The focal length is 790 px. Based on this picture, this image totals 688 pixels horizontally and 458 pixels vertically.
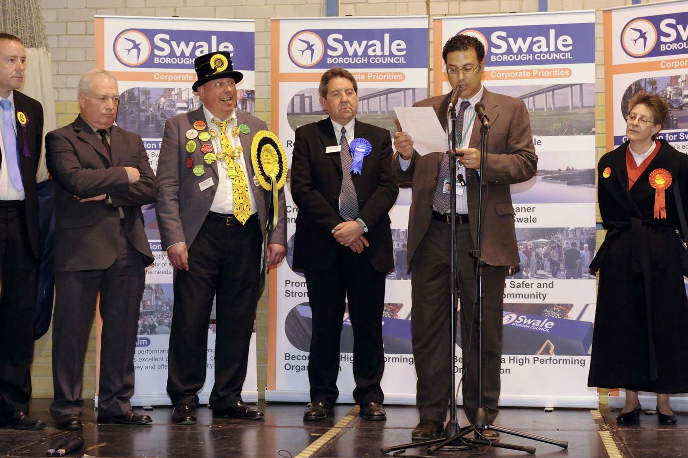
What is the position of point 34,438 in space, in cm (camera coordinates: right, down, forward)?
(-156, 106, 399)

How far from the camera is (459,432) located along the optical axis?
11.6 ft

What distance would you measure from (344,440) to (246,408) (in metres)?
0.89

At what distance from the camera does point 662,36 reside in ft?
16.1

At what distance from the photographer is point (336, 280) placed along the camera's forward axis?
4570 mm

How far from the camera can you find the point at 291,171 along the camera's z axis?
4.57 meters

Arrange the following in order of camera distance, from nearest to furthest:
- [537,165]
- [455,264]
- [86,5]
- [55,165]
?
[455,264] → [55,165] → [537,165] → [86,5]

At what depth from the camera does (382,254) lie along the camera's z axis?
4.52 metres

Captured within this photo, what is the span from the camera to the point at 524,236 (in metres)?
5.09

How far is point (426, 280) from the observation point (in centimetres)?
389

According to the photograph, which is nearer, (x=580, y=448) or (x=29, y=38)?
(x=580, y=448)

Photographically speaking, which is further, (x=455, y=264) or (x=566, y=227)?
(x=566, y=227)

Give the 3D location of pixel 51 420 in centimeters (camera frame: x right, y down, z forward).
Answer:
(-169, 110, 457)

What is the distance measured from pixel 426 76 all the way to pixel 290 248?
144 cm

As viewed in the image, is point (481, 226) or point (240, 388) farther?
point (240, 388)

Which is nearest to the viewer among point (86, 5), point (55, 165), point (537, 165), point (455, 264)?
point (455, 264)

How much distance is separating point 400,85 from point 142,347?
239cm

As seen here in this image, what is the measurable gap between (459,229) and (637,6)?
2191 mm

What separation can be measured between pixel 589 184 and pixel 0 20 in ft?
13.5

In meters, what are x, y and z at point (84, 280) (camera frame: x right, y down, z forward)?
(-1.41, 0.28, 4.31)

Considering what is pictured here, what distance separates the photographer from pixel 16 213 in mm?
4276

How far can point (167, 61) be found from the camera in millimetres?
5193

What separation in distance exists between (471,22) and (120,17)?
2.27 metres
